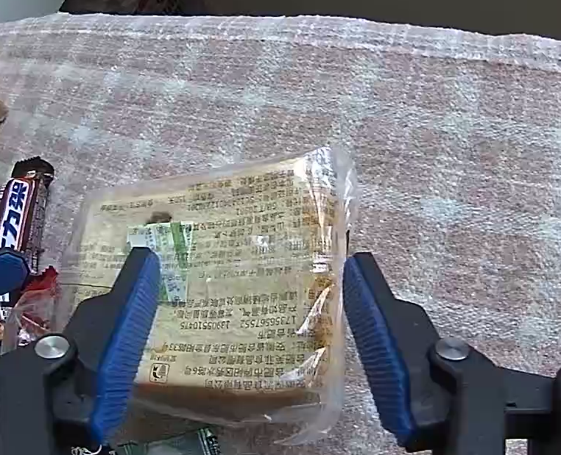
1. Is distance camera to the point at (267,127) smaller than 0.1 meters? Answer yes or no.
No
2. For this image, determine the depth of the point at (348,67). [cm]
Its depth is about 19.9 centimeters.
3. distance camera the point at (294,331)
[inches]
5.1 inches from the camera.
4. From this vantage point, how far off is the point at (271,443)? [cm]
16.3 centimeters.
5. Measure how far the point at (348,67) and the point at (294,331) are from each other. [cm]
About 12.7 centimeters.
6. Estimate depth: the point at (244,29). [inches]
It's roughly 8.9 inches from the lens.
